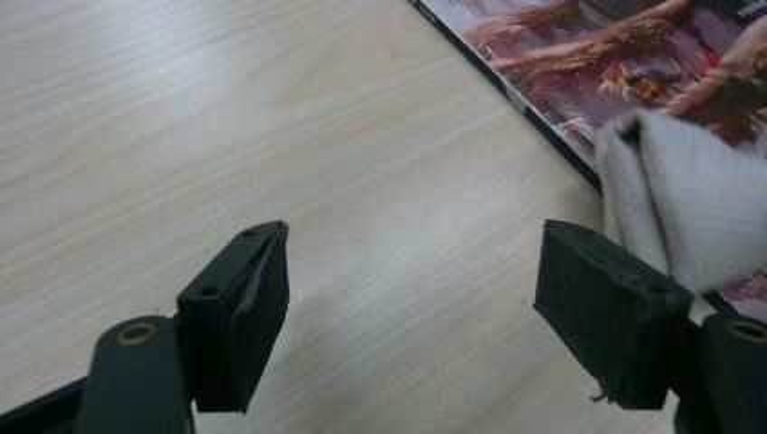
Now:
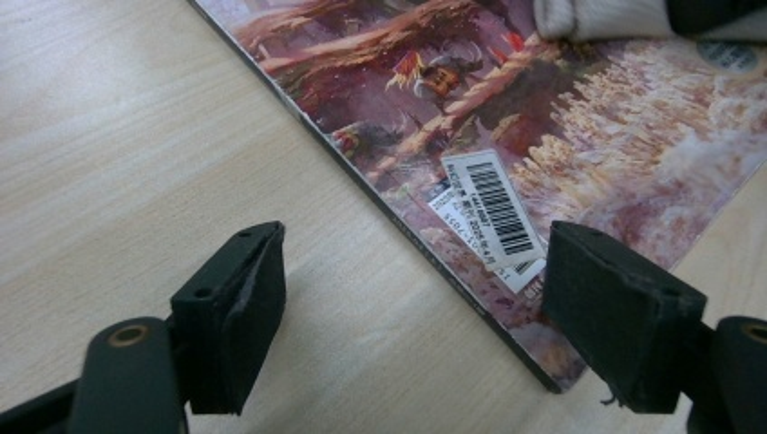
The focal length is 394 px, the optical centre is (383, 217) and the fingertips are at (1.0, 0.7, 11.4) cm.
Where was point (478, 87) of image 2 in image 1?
[679, 98]
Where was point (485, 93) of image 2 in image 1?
[687, 103]
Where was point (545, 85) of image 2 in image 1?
[743, 101]
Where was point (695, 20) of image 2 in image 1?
out of view
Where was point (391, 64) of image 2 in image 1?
[600, 71]
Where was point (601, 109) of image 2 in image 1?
out of view
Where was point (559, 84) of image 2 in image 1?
[757, 100]
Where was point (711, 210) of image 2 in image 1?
out of view
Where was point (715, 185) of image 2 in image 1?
out of view
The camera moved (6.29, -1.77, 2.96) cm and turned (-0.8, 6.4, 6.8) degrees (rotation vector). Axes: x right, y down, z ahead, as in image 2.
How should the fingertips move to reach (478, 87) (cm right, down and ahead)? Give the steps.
Match in image 1: (679, 98)
Lens distortion: small
Corrected for the turn = (679, 98) rotated by (0.8, -6.4, -6.8) degrees = (602, 71)
Parallax in x = 602 - 478 = 124 px
Pixels from centre = 602 - 383 = 219 px
Depth = (focal length * move right - pixels from centre * move ahead) / parallax = (394 * 6.29 - 219 * 2.96) / 124 = (2478.26 - 648.24) / 124 = 1830.02 / 124 = 14.8 cm
Right of the camera = (x - centre x) * depth / focal length = (478 - 383) * 14.8 / 394 = 3.6 cm
Down from the camera = (y - centre y) * depth / focal length = (87 - 217) * 14.8 / 394 = -4.9 cm
Offset = (right, down, depth) - fingertips = (3.6, -4.9, 14.8) - (1.0, 0.7, 11.4) = (2.6, -5.6, 3.4) cm
Would the fingertips close on that exact spot? no
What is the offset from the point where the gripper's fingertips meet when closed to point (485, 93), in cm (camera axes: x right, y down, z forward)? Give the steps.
Match in image 1: (687, 103)
Lens distortion: small
Corrected for the turn = (687, 103) rotated by (0.8, -6.4, -6.8) degrees = (609, 75)
Parallax in x = 609 - 485 = 124 px
Pixels from centre = 609 - 383 = 226 px
Depth = (focal length * move right - pixels from centre * move ahead) / parallax = (394 * 6.29 - 226 * 2.96) / 124 = (2478.26 - 668.96) / 124 = 1809.3 / 124 = 14.6 cm
Right of the camera = (x - centre x) * depth / focal length = (485 - 383) * 14.6 / 394 = 3.8 cm
Down from the camera = (y - centre y) * depth / focal length = (93 - 217) * 14.6 / 394 = -4.6 cm
Offset = (right, down, depth) - fingertips = (3.8, -4.6, 14.6) - (1.0, 0.7, 11.4) = (2.8, -5.3, 3.2) cm
Would the fingertips close on that exact spot? no
